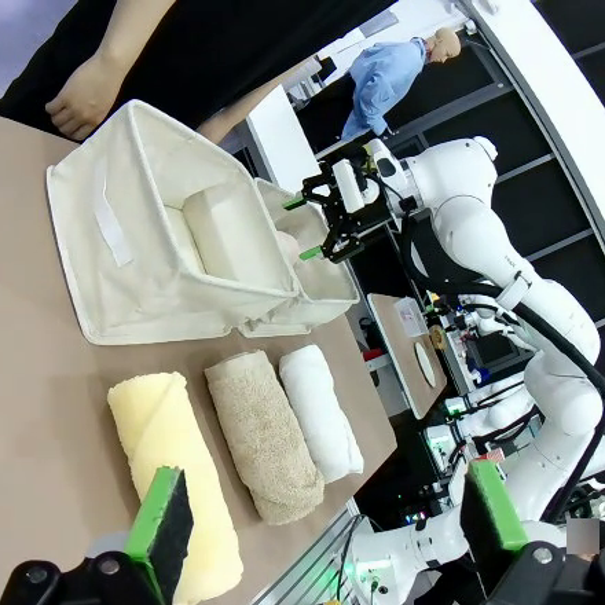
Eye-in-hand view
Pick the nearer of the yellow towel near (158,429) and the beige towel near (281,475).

The yellow towel.

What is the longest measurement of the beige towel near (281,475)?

20.4 centimetres.

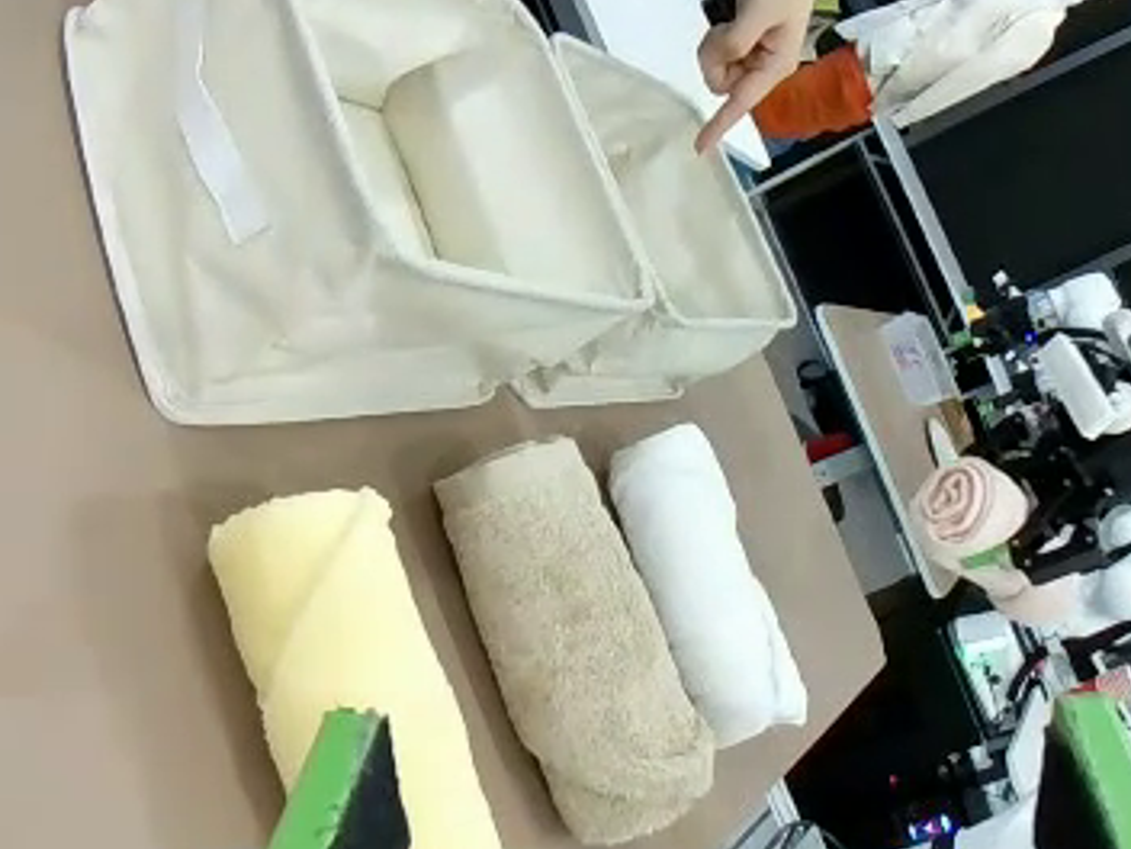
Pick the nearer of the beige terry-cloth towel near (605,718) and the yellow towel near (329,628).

The yellow towel.

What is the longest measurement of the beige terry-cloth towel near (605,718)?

20.4 centimetres.

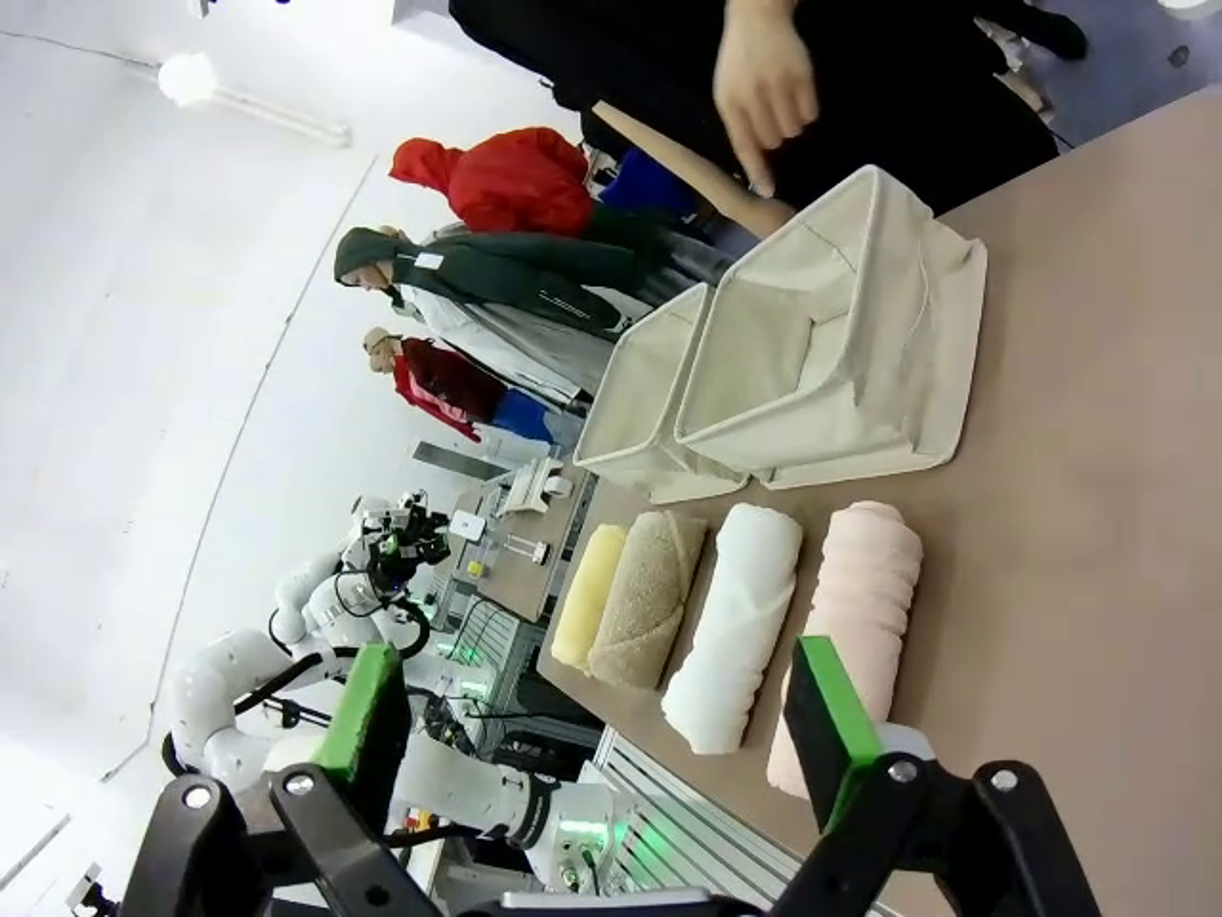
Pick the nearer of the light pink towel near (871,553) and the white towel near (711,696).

The light pink towel.

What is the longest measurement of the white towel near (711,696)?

22.3 centimetres.

